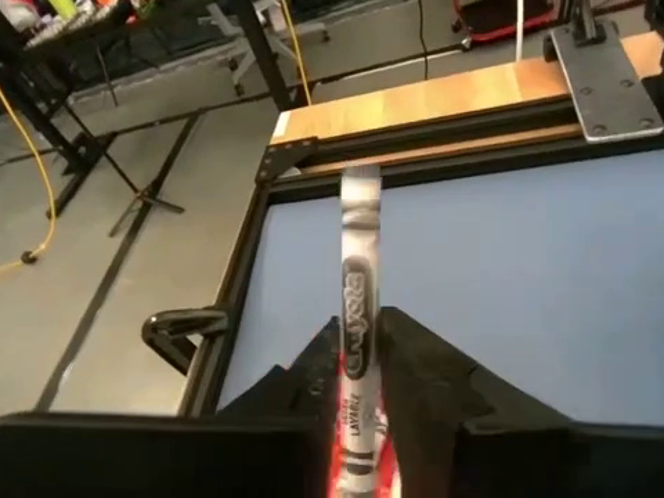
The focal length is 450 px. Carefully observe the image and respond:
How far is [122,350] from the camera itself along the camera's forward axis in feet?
4.989

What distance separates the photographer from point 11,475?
0.114 ft

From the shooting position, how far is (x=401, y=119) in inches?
18.58

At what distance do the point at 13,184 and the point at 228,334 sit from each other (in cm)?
313.2

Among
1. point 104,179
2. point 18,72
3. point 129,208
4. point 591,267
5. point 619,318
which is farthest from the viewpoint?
point 104,179

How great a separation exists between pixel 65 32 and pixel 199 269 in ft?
3.199

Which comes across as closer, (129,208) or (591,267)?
(591,267)

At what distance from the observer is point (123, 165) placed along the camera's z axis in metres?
2.453

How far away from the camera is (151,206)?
2074 mm

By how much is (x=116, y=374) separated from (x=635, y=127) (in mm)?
1546

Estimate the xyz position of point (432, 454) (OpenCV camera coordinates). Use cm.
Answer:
(1.5, 3.2, 7.0)

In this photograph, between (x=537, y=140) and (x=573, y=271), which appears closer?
(x=573, y=271)

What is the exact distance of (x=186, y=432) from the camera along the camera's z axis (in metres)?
0.034

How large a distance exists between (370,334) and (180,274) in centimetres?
169.8

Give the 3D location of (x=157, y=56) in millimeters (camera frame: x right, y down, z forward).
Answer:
(-1282, -1411, 3203)

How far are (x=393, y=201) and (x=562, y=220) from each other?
0.132 meters

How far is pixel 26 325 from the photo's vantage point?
5.796ft

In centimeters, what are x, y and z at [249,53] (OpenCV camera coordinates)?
(-52.7, -124.3, 282.3)

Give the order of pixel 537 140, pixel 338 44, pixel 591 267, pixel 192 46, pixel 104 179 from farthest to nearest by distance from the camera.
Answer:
pixel 192 46
pixel 338 44
pixel 104 179
pixel 537 140
pixel 591 267

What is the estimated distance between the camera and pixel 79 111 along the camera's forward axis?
323.2cm

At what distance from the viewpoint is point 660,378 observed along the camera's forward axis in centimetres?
25.1

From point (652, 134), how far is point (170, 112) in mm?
2764

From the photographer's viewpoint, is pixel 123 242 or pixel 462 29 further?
pixel 462 29
